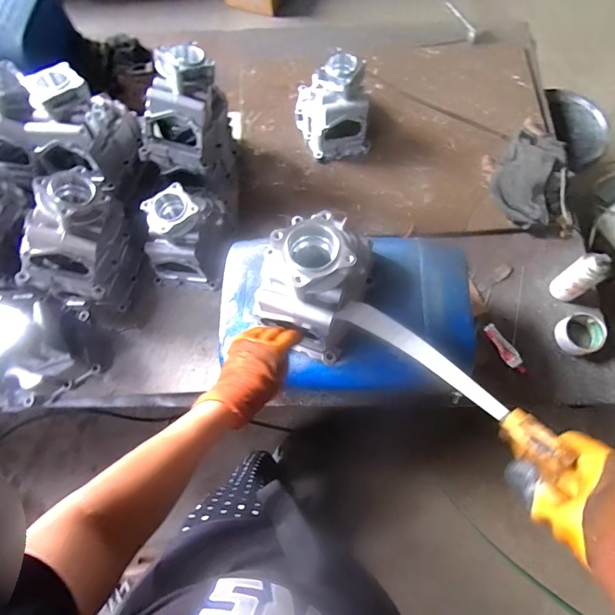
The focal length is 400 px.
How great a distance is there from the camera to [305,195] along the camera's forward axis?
1052 millimetres

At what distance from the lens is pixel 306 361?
0.684 m

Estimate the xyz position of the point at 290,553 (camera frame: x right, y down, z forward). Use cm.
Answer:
(-1.6, 22.2, 35.7)

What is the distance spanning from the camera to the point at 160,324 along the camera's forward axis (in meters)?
0.938

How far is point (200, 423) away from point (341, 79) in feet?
2.792

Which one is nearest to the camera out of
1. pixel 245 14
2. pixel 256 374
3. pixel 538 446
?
pixel 538 446

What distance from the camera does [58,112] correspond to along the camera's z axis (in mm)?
780

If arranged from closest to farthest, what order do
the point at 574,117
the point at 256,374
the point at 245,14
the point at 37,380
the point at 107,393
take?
1. the point at 256,374
2. the point at 37,380
3. the point at 107,393
4. the point at 574,117
5. the point at 245,14

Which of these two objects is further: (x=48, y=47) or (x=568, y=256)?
(x=48, y=47)

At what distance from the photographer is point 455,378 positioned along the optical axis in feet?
1.226

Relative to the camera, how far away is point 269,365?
0.513 m

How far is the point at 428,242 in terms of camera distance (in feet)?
2.444

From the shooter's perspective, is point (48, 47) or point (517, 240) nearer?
point (517, 240)

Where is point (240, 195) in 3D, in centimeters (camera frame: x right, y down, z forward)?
(-17.4, -28.8, 102.3)

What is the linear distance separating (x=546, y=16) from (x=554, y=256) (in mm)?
1637

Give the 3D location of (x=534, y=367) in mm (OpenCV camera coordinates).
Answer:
(520, 138, 907)

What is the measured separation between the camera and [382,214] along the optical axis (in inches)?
40.39

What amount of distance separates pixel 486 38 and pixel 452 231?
0.656 m

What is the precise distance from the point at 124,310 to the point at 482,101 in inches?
43.44

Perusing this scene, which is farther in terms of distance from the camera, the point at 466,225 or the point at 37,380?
the point at 466,225

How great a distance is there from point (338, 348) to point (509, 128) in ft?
2.718

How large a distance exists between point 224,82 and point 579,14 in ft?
5.847

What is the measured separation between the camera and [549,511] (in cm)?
28.9
